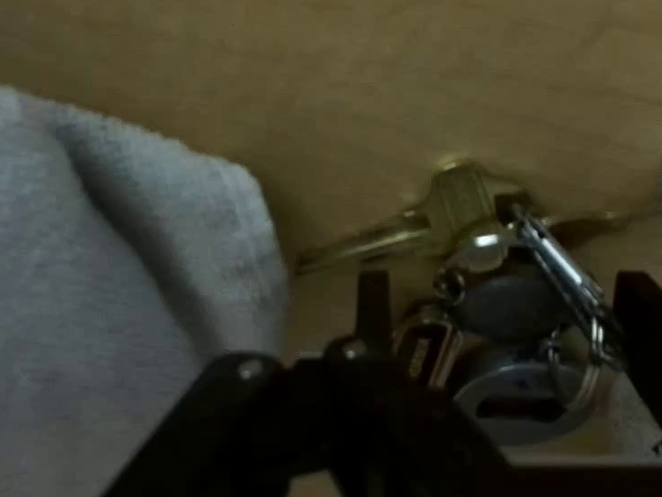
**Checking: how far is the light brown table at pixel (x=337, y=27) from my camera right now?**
135 mm

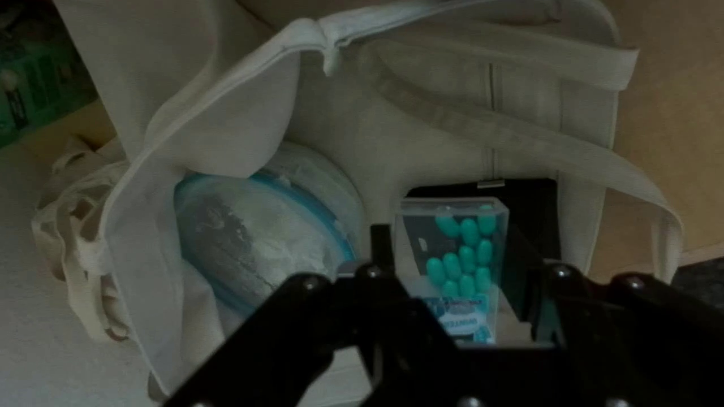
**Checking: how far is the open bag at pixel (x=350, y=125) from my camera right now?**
317 mm

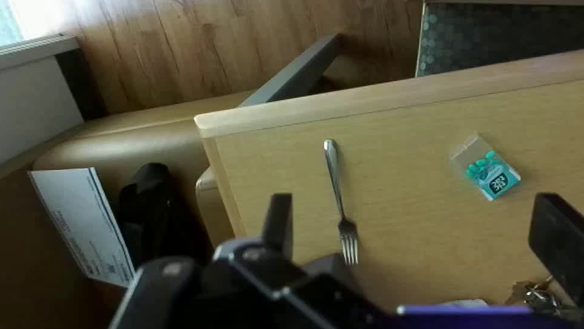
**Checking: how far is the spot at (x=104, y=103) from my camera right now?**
1422 mm

